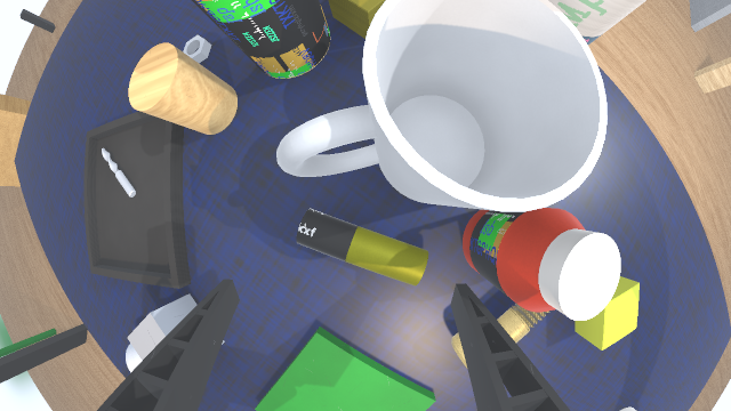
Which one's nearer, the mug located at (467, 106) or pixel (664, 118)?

Going with the mug located at (467, 106).

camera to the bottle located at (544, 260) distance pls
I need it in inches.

I'd estimate 3.2 in.

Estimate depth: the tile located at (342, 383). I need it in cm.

About 15.8 cm from the camera.

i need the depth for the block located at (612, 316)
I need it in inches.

Maybe 4.7 in.

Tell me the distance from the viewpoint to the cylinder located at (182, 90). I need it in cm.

Approximately 11.2 cm.

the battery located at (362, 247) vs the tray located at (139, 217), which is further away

The tray sits farther back.

